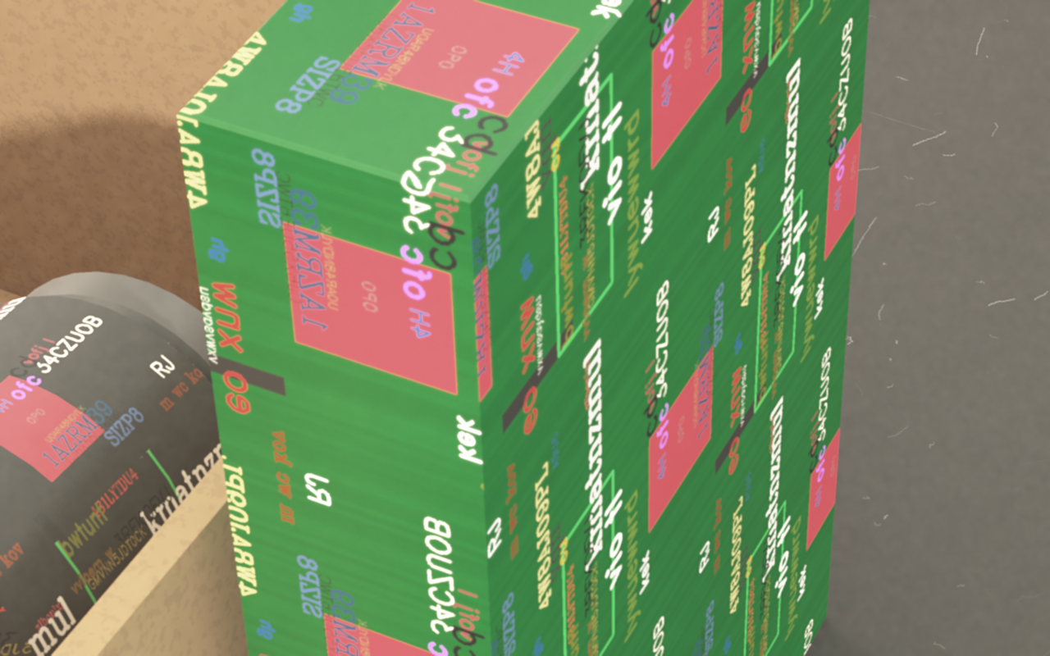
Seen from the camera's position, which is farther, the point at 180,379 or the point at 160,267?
the point at 160,267

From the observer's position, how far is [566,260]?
1.599 feet

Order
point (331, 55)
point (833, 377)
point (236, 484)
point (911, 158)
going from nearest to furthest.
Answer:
point (331, 55) → point (236, 484) → point (833, 377) → point (911, 158)

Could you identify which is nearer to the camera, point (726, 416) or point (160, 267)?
point (726, 416)

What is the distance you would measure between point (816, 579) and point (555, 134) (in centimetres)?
28.3

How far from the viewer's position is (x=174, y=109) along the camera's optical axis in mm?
760

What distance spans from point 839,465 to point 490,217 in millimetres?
354

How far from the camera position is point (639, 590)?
1.914 ft

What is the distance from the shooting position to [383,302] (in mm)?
465

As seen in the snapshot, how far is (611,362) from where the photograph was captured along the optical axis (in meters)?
0.525

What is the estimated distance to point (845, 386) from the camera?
81.2 cm

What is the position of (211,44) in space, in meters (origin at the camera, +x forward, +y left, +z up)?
(0.737, 0.082, 0.074)

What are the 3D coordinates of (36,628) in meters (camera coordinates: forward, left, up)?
(0.578, 0.100, -0.062)

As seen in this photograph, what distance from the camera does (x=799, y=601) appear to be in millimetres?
712

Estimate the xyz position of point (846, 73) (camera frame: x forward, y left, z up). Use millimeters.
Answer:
(613, -70, 55)

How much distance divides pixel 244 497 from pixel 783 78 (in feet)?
0.471

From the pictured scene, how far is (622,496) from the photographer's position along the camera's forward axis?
1.819 feet

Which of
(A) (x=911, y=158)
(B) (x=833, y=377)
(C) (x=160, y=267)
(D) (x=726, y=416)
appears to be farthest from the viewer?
(A) (x=911, y=158)

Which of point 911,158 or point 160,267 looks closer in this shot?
point 160,267

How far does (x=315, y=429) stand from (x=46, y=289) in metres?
0.186

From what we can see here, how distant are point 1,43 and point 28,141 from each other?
3.3cm

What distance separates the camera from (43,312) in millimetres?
639

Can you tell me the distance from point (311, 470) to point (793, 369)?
17.4cm
